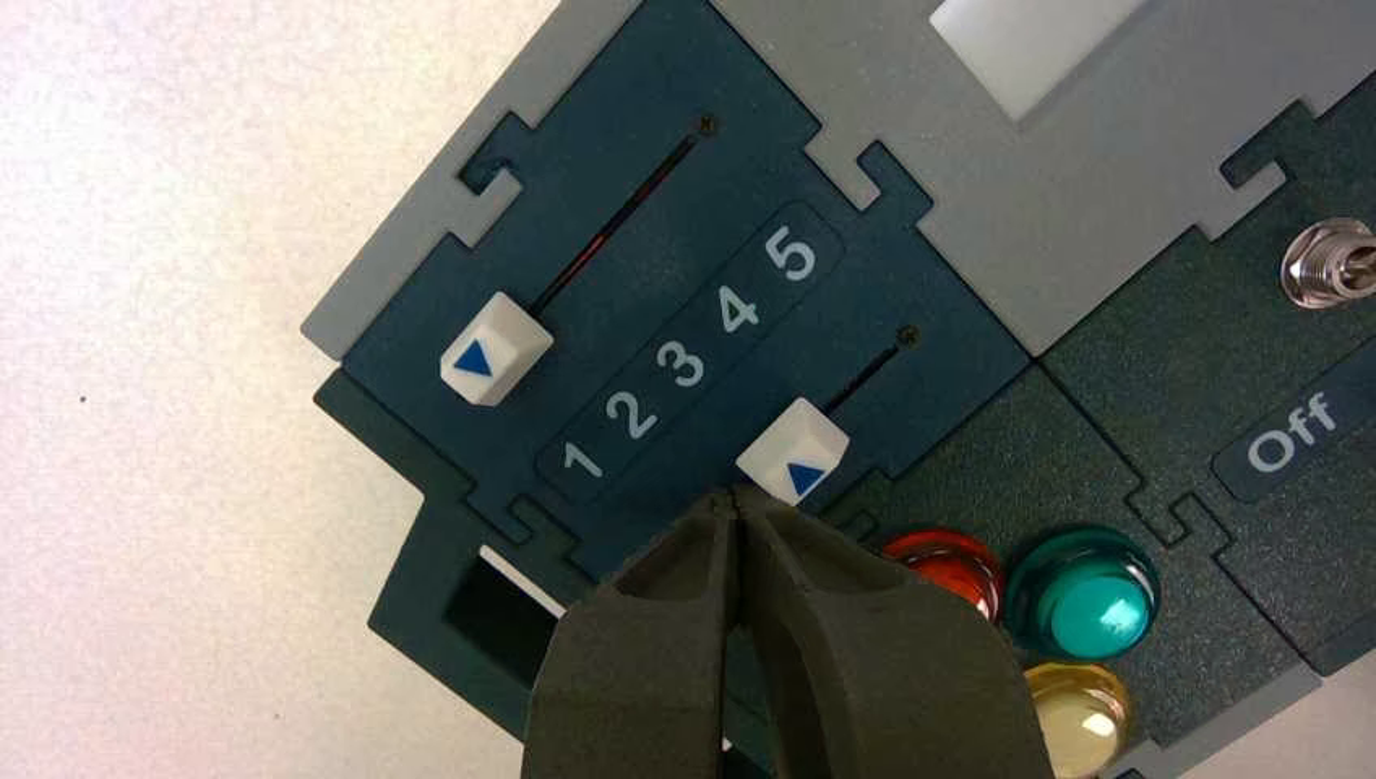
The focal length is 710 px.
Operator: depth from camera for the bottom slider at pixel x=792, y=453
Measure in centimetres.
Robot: approximately 13.2 cm
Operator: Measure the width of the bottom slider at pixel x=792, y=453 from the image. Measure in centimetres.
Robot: approximately 1.9 cm
